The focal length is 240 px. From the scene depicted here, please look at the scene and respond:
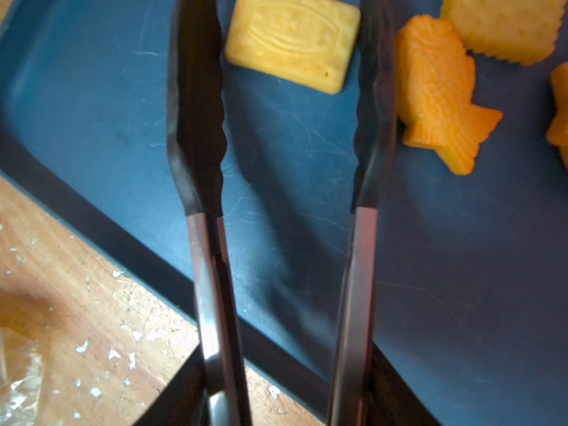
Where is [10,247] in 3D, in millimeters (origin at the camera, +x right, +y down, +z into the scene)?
(-152, 18, 135)

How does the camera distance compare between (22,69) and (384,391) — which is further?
(22,69)

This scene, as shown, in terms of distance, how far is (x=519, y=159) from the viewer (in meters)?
0.110

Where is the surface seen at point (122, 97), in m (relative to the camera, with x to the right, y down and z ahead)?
(-0.082, -0.055, 0.122)

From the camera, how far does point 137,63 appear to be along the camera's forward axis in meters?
0.120

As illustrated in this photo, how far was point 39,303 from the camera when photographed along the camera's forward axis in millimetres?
135

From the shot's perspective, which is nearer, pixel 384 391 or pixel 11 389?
pixel 384 391

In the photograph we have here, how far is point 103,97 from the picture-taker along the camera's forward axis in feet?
0.402

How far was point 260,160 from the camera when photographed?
117mm

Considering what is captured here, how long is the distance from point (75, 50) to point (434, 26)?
17.3 centimetres

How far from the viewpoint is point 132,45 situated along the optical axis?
120mm

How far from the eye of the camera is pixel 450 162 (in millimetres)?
104

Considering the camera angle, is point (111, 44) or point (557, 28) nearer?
point (557, 28)

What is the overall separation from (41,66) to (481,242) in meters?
0.238

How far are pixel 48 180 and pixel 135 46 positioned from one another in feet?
0.259

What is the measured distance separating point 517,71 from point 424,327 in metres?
0.121

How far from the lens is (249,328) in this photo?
0.123 metres

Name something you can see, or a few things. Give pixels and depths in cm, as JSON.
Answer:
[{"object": "fish cookie", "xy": [436, 93], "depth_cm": 9.8}, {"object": "rectangular cookie", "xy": [293, 39], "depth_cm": 10.4}]
